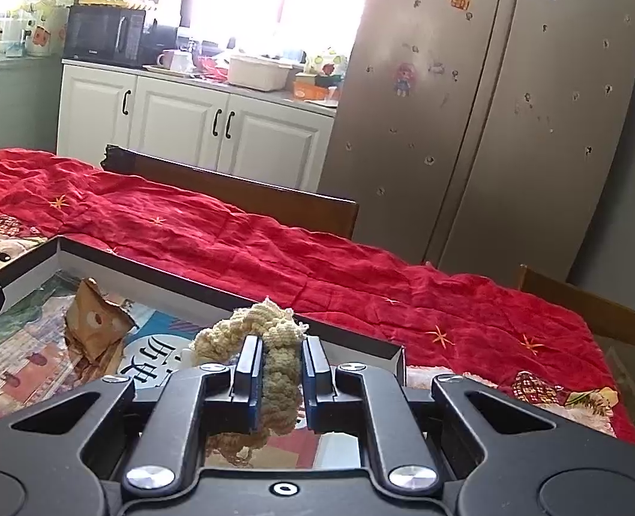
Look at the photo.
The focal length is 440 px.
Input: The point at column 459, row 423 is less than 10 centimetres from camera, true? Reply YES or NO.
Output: YES
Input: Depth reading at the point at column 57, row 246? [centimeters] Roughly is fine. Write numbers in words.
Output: Thirty-six centimetres
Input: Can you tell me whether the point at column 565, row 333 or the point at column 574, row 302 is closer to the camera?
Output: The point at column 565, row 333
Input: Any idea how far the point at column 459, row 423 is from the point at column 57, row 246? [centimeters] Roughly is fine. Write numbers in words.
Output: Thirty-nine centimetres
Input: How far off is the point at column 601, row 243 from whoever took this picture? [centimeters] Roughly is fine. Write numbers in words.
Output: One hundred twenty-eight centimetres
